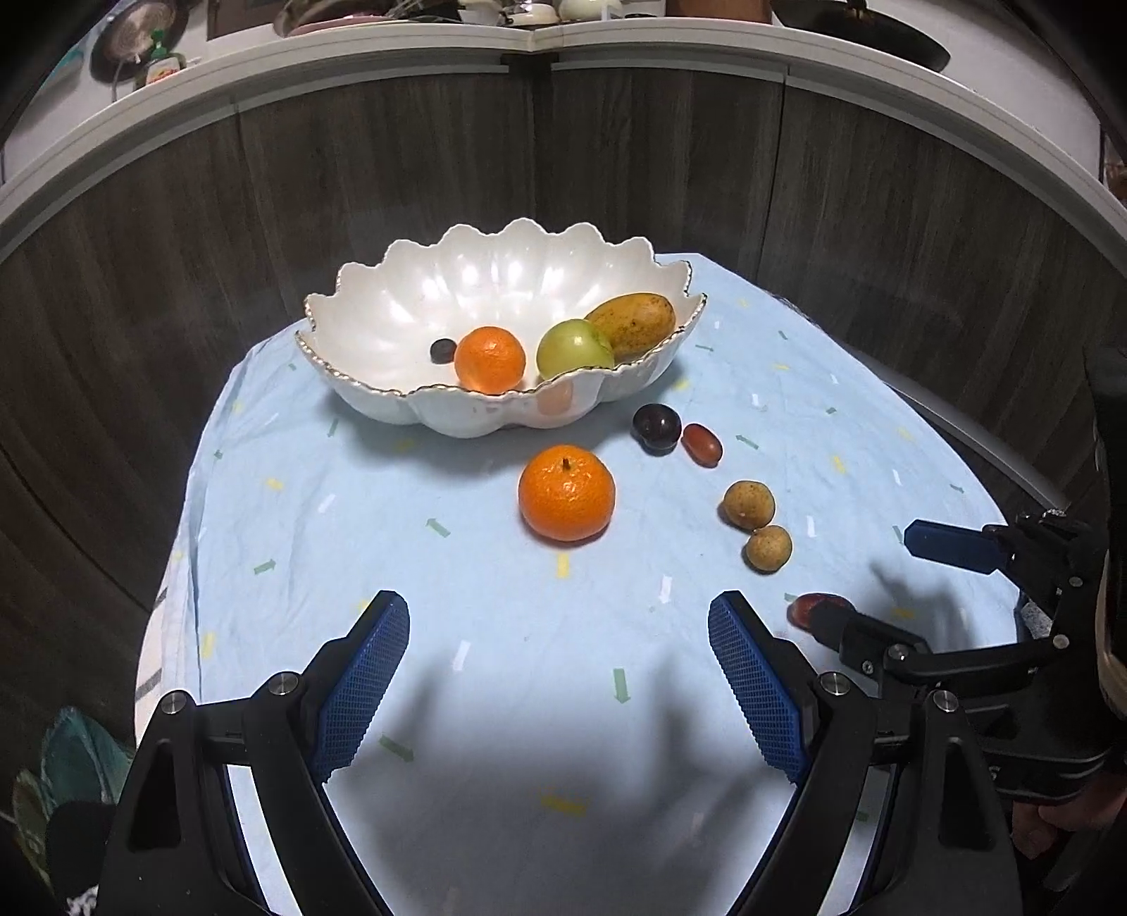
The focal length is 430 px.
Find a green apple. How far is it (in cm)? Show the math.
Location: (570, 347)
Edges: (536, 355), (606, 340)
Apparent size = sqrt((606 - 536)^2 + (355 - 340)^2) = 72 px
Physical size: about 4.2 cm
Depth = focal length * physical size / apparent size = 430 * 4.2 / 72 = 25.1 cm
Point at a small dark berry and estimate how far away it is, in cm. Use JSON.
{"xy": [442, 349], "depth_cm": 29.4}
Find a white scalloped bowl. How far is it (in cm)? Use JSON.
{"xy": [394, 324], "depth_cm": 32.2}
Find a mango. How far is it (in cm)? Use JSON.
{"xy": [631, 324], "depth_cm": 26.2}
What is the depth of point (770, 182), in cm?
37.5
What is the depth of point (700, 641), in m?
0.169
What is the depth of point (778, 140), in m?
0.331
